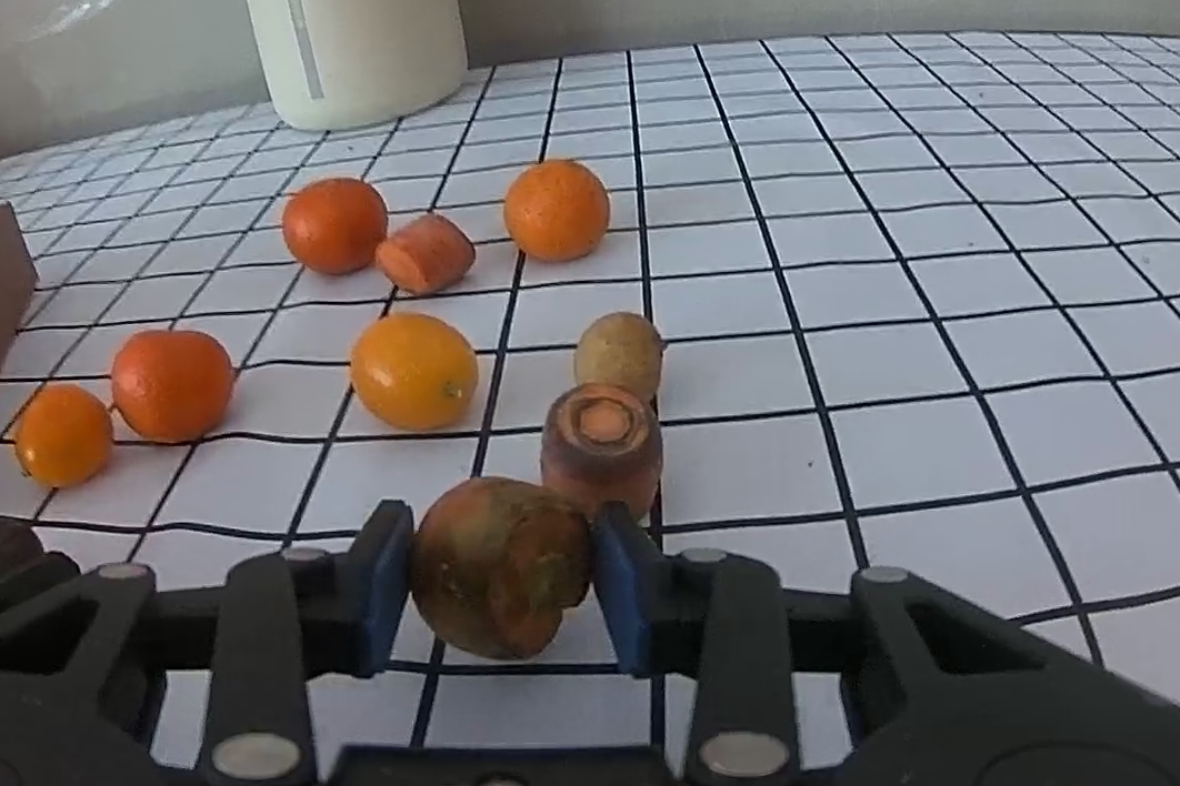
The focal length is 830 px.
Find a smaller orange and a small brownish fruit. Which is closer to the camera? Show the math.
Smaller orange: at (63, 440), depth ≈ 22.8 cm
Small brownish fruit: at (501, 554), depth ≈ 12.1 cm
Compare the depths: 12.1 < 22.8
Closer: small brownish fruit
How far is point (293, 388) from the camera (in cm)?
26.7
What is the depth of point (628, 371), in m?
0.215
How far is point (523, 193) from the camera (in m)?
0.301
